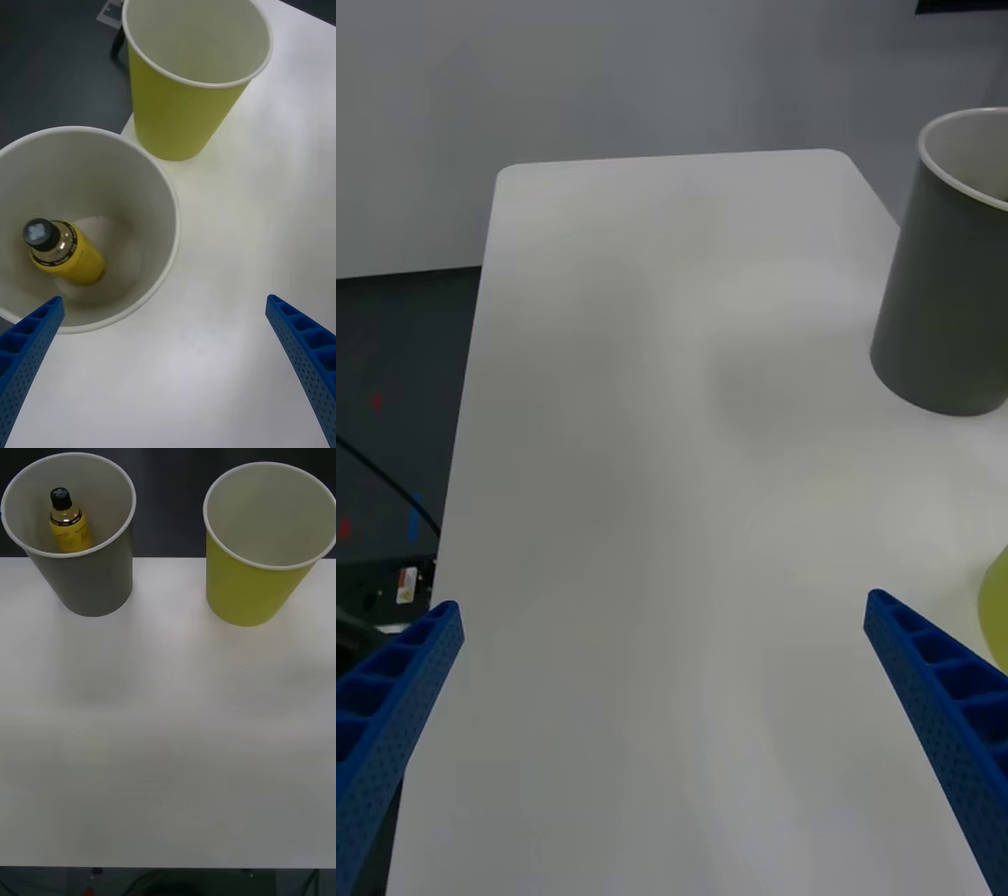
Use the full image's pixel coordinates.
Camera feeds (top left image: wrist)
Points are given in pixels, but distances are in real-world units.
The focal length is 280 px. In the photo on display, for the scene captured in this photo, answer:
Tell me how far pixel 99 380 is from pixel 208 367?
0.177 metres

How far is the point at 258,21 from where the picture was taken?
39.8 cm

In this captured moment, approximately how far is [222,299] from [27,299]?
32.5cm

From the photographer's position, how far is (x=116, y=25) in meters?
1.601

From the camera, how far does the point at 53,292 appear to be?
0.410 m

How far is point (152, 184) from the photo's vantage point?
1.051 feet

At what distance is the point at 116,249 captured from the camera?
1.617ft

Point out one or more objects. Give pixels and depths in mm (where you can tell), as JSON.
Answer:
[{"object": "plastic bottle", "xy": [68, 253]}, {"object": "green bin", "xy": [177, 118], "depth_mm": 417}, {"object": "gray bin", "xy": [136, 193], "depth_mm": 374}]

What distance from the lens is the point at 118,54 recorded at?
1.550 metres

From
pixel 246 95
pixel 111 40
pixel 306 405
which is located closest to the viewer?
pixel 306 405

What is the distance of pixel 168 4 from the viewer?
1.364 feet

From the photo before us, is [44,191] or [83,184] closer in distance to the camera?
[44,191]

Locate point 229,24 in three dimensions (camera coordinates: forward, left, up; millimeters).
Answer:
(431, -100, 319)

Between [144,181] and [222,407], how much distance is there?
38.3cm

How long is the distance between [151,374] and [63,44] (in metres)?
1.732

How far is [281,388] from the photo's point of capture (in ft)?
1.521

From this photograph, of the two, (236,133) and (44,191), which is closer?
(44,191)

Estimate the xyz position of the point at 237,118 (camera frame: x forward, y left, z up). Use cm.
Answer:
(62.0, -16.0, 24.3)
